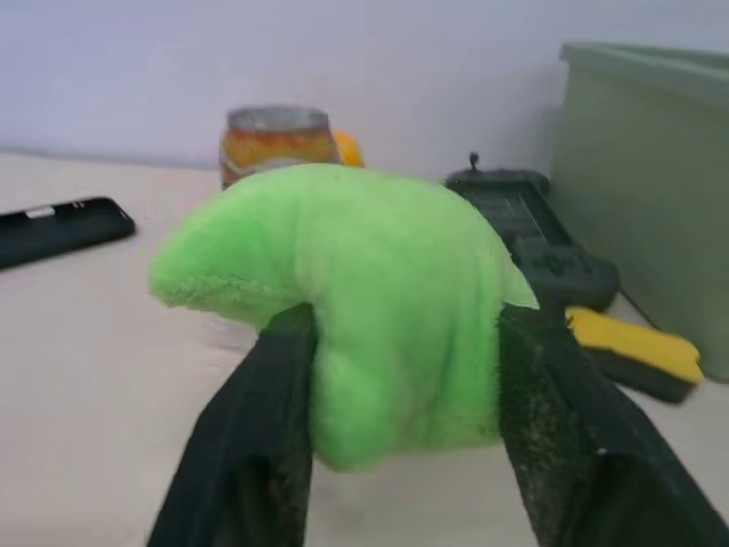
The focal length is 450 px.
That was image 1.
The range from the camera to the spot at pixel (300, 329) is 3.2 inches.
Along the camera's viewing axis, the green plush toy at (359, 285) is 3.2 inches out.
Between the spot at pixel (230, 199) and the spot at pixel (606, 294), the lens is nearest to the spot at pixel (230, 199).
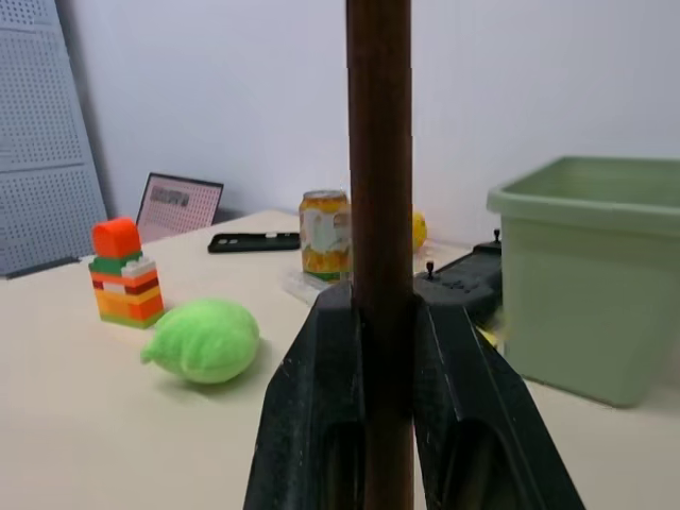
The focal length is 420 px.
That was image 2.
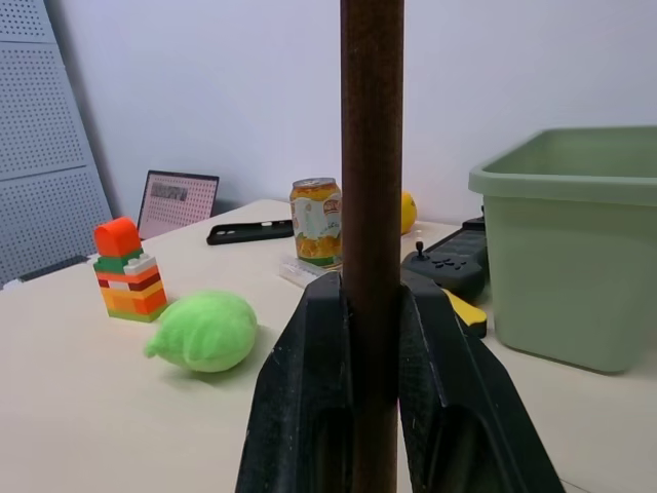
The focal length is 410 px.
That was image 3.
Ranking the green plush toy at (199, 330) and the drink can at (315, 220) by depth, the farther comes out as the drink can.
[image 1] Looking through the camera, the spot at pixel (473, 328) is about 3.4 inches away.
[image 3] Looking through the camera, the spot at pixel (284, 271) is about 20.5 inches away.
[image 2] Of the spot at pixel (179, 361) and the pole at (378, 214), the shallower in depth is the pole at (378, 214).
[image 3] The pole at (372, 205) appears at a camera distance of 3.1 inches.
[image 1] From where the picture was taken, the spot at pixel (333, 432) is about 3.0 inches away.
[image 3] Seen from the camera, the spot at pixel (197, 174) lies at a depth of 42.3 inches.
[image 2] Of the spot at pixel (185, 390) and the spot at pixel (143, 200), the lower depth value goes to the spot at pixel (185, 390).
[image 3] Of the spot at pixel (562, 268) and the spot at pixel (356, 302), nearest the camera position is the spot at pixel (356, 302).
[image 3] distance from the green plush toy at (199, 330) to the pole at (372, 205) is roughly 10.7 inches
